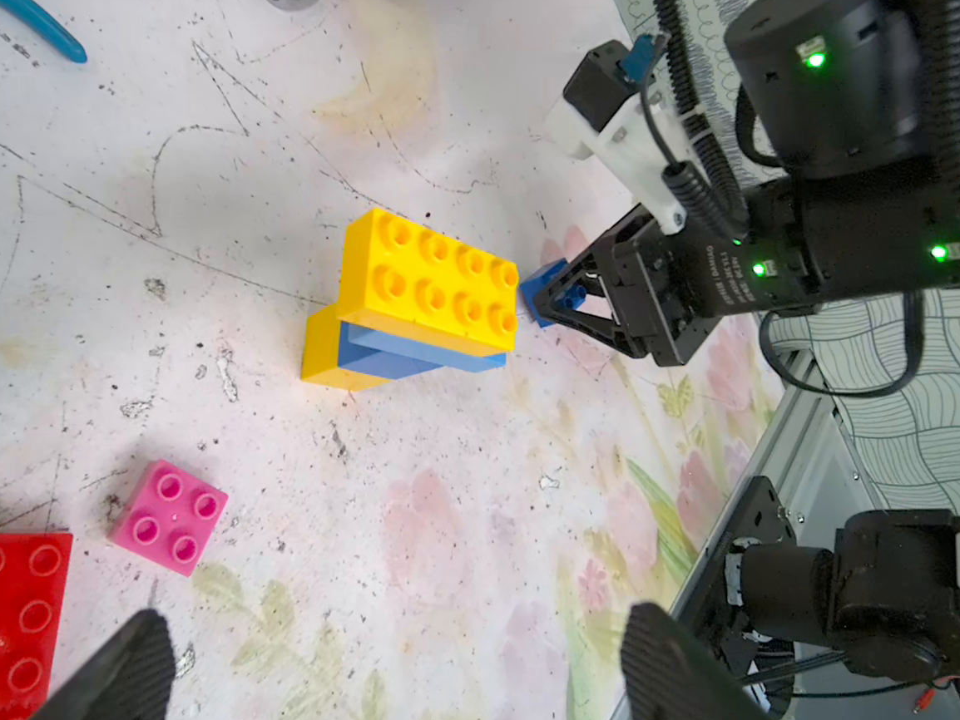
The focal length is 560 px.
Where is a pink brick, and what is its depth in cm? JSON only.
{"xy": [173, 515], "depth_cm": 21.6}
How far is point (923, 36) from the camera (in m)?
0.17
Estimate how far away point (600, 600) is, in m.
0.37
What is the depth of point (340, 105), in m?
0.33
